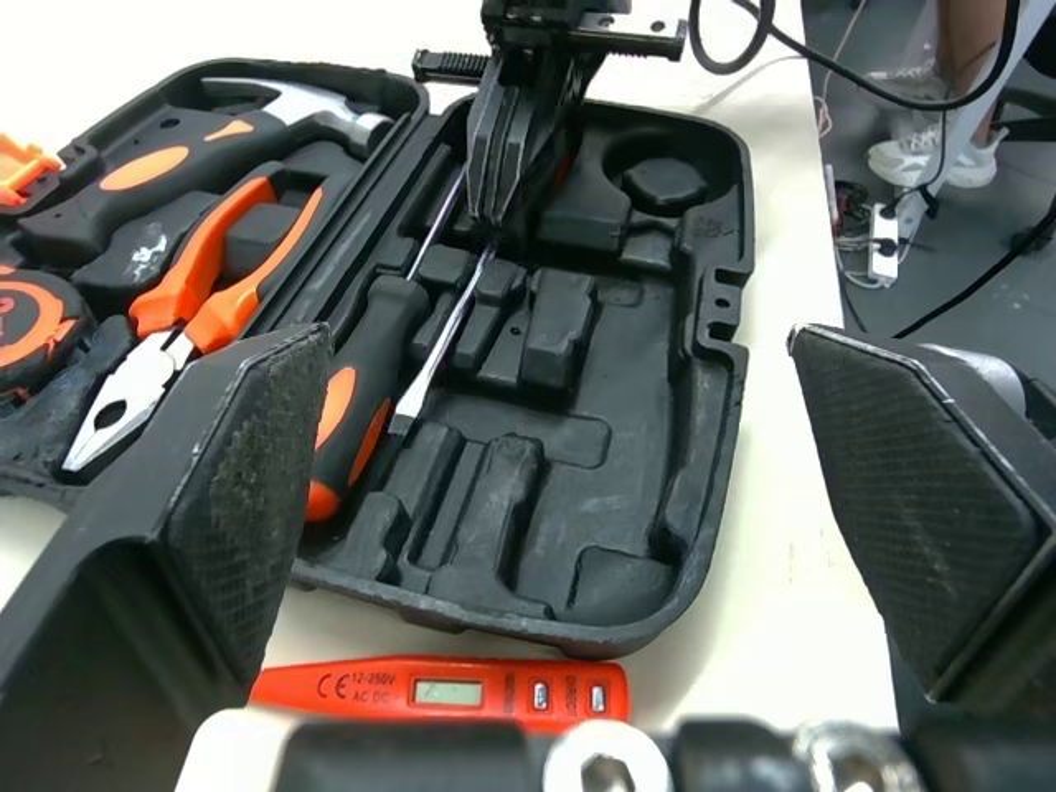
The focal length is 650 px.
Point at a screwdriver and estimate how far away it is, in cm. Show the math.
Position in the image: (360, 388)
Opposite edges: (352, 332), (405, 352)
Span in the image = sqrt((405 - 352)**2 + (352 - 332)**2) = 57 px
Physical span ~ 1.8 cm
Depth = focal length * physical span / span in the image = 650 * 1.8 / 57 = 20.5 cm
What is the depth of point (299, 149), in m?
0.293
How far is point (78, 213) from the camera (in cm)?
24.6
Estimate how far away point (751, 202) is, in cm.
25.6
